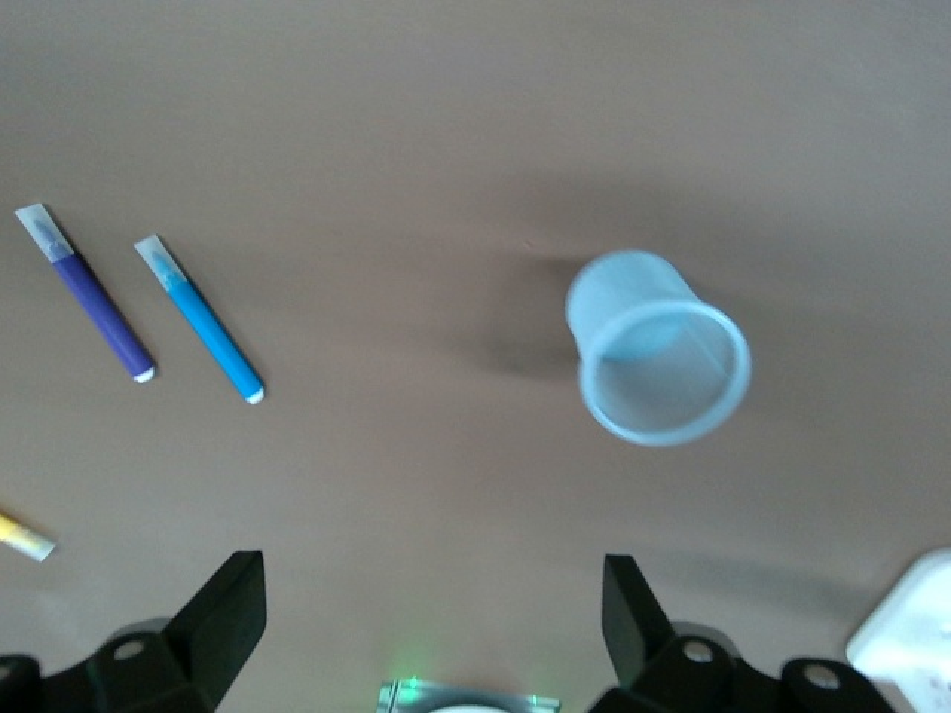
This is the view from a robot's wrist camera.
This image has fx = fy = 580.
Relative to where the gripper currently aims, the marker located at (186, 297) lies 0.19 metres to the left and 0.07 metres up.
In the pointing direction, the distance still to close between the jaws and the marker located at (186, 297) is 0.24 metres.
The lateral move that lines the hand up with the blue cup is 0.14 metres to the right.
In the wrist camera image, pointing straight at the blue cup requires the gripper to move up.
